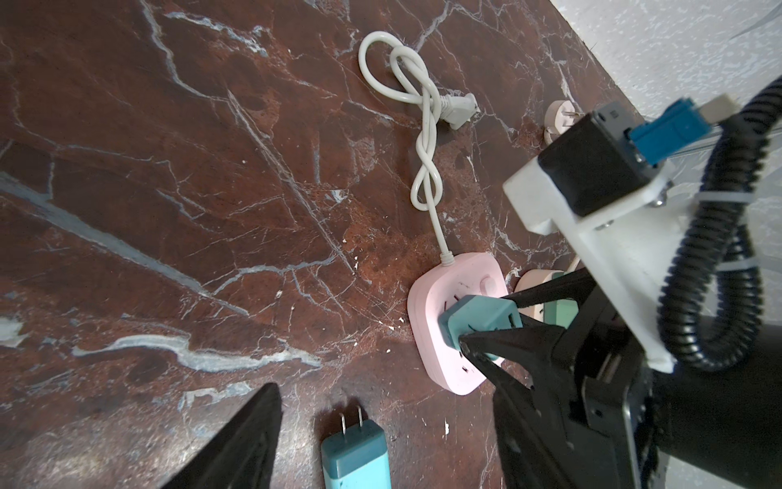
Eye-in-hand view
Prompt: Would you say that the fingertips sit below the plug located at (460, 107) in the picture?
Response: yes

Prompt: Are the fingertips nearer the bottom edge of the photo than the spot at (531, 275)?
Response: yes

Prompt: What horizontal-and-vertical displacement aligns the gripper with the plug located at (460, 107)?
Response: right by 6.7 centimeters; up by 7.9 centimeters

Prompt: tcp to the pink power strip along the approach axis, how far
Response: 13.9 centimeters

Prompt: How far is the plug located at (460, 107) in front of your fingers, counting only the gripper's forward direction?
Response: 20.9 centimeters

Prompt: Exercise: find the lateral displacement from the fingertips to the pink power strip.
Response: right by 7.6 centimeters

